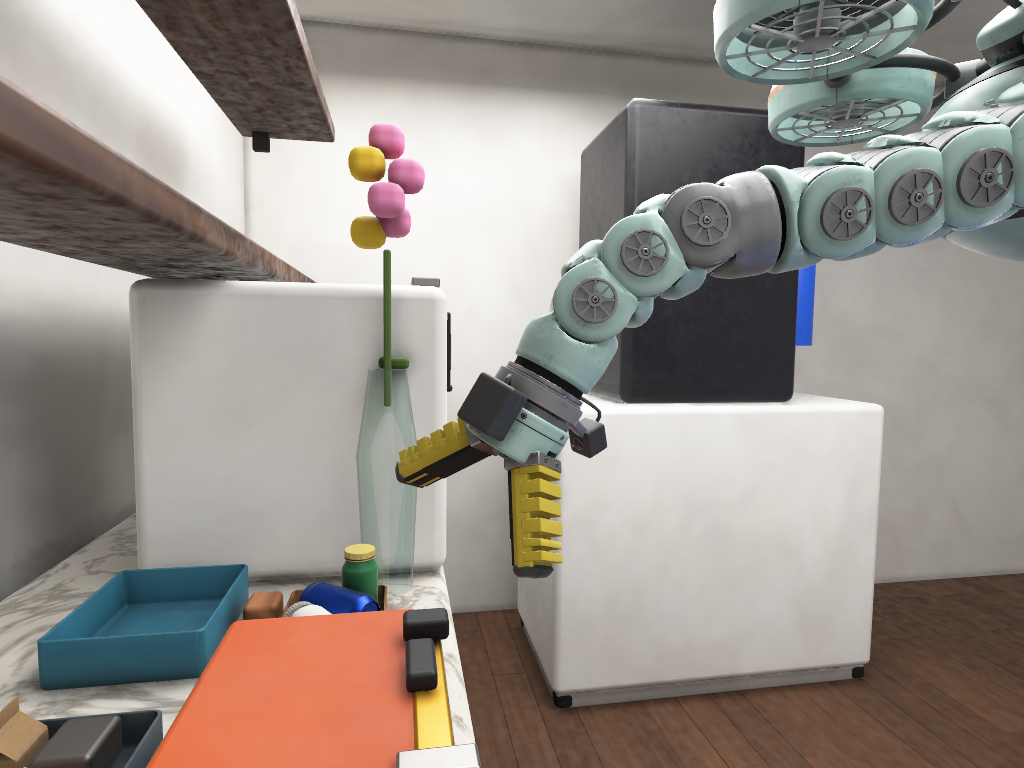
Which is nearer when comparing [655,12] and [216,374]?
[216,374]

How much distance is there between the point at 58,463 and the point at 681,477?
1803mm

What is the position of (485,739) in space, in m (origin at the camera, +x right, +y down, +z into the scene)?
(-0.088, 1.185, 2.005)

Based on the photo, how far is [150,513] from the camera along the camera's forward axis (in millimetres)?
957

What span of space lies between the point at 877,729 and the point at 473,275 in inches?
92.63

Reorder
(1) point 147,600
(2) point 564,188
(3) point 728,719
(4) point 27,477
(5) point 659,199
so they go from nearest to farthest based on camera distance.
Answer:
(5) point 659,199
(1) point 147,600
(4) point 27,477
(3) point 728,719
(2) point 564,188

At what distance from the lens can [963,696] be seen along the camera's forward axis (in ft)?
7.49

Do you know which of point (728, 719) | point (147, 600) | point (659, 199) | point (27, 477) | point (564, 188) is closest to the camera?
point (659, 199)

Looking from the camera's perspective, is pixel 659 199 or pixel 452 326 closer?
pixel 659 199

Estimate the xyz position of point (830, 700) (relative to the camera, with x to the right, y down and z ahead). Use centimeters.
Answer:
(118.9, 118.2, 224.7)

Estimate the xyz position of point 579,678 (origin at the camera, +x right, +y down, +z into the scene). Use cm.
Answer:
(24.1, 105.2, 215.0)

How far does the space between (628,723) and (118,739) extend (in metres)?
1.91

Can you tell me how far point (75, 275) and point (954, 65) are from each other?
5.315 feet

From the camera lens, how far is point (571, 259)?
43.4 centimetres

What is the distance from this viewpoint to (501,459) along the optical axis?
9.550 ft

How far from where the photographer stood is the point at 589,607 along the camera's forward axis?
2.14m

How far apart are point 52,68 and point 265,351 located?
78.6 centimetres

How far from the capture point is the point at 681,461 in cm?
215.9

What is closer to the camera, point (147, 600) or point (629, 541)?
point (147, 600)

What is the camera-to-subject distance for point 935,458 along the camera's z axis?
3.36m

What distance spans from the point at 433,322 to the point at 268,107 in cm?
115.4

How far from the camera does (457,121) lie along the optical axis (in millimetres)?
2755

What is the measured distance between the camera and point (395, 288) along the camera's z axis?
39.68 inches
